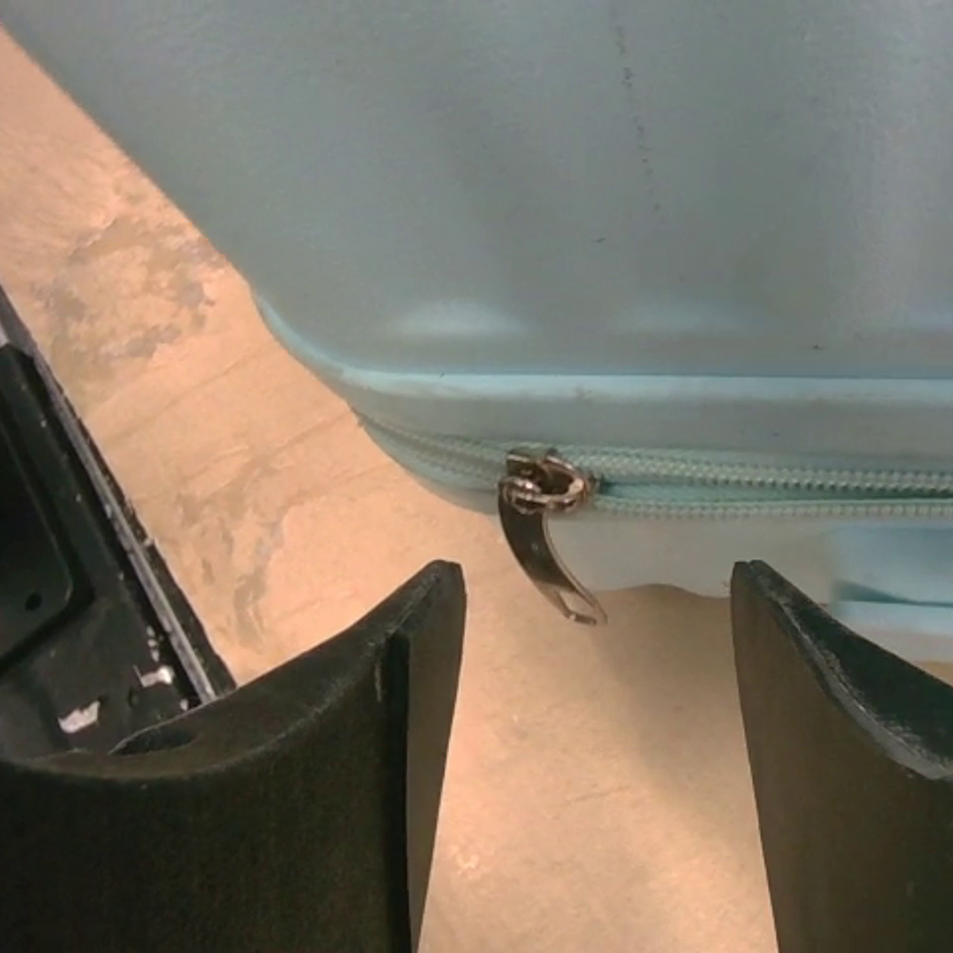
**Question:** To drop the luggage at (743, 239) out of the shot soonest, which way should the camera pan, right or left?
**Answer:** left

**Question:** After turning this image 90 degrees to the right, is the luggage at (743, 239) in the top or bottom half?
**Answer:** bottom

